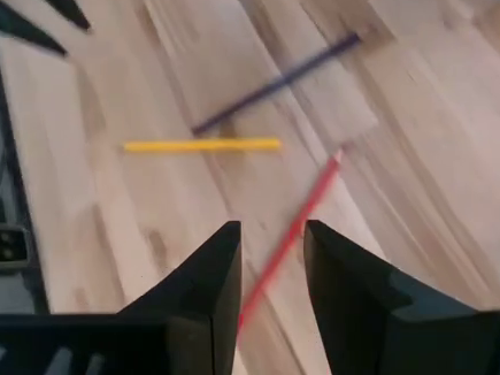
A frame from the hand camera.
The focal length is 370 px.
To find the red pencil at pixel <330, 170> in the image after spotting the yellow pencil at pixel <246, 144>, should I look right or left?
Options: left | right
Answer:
right
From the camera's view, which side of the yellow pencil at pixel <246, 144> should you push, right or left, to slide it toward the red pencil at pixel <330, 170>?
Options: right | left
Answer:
left
